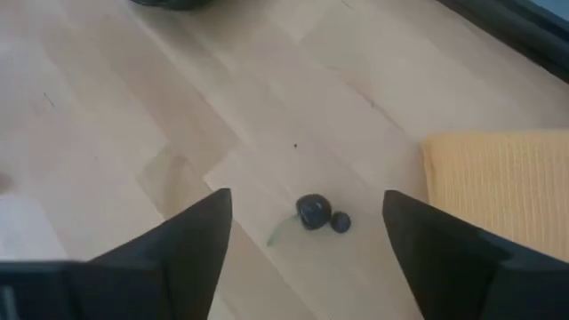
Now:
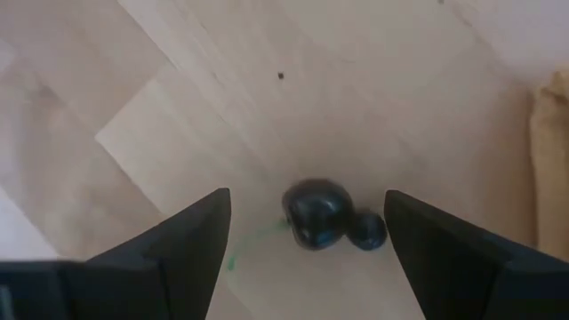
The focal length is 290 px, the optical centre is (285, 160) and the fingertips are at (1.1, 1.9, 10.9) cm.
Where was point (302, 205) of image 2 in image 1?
[304, 205]
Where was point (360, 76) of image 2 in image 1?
[333, 144]
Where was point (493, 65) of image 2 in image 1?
[401, 135]
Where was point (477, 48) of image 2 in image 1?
[393, 128]
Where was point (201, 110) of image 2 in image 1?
[255, 163]
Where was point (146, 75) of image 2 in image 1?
[228, 147]
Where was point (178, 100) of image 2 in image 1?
[243, 159]
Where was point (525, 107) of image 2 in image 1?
[421, 156]
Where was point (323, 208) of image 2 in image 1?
[315, 206]
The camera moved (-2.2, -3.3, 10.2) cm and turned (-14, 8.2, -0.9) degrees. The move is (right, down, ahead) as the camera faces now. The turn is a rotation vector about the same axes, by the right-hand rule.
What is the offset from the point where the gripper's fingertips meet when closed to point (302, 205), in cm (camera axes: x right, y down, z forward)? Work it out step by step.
Match in image 1: (304, 205)
Lens distortion: small
Without the rotation = (304, 205) rotated by (14, -8.2, 0.9) degrees = (262, 134)
Shift in y = 134 − 205 = -71 px
Pixels from centre = 134 − 160 = -26 px
Depth = (focal length × move down − pixels from centre × move ahead) / shift = (290 × (-3.3) − (-26) × 10.2) / (-71) = (-957 − (-265.2)) / (-71) = -691.8 / (-71) = 9.7 cm
Right of the camera = (x − centre x) × depth / focal length = (302 − 285) × 9.7 / 290 = 0.6 cm
Down from the camera = (y − centre y) × depth / focal length = (205 − 160) × 9.7 / 290 = 1.5 cm
Offset = (right, down, depth) − fingertips = (0.6, 1.5, 9.7) − (1.1, 1.9, 10.9) = (-0.5, -0.4, -1.2) cm
If I closed now, would that point be between the fingertips? yes
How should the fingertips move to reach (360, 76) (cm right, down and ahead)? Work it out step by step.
Match in image 1: (333, 144)
Lens distortion: small
Without the rotation = (333, 144) rotated by (14, -8.2, 0.9) degrees = (293, 72)
Shift in x = 293 − 360 = -67 px
Pixels from centre = 293 − 285 = 8 px
Depth = (focal length × move right − pixels from centre × move ahead) / shift = (290 × (-2.2) − 8 × 10.2) / (-67) = (-638 − 81.6) / (-67) = -719.6 / (-67) = 10.7 cm
Right of the camera = (x − centre x) × depth / focal length = (360 − 285) × 10.7 / 290 = 2.8 cm
Down from the camera = (y − centre y) × depth / focal length = (76 − 160) × 10.7 / 290 = -3.1 cm
Offset = (right, down, depth) − fingertips = (2.8, -3.1, 10.7) − (1.1, 1.9, 10.9) = (1.7, -5.0, -0.2) cm
If I closed now, would that point be between the fingertips? no
